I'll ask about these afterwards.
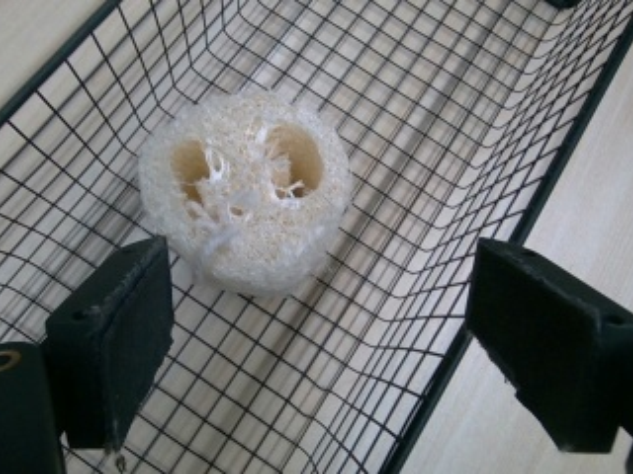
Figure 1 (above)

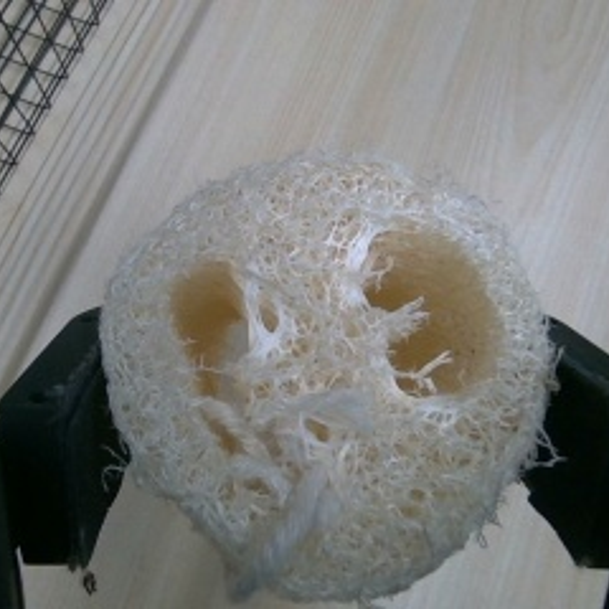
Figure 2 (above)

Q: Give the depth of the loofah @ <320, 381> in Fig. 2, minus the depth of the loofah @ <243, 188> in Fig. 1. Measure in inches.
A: -2.4
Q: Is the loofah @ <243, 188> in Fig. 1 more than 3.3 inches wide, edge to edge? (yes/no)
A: no
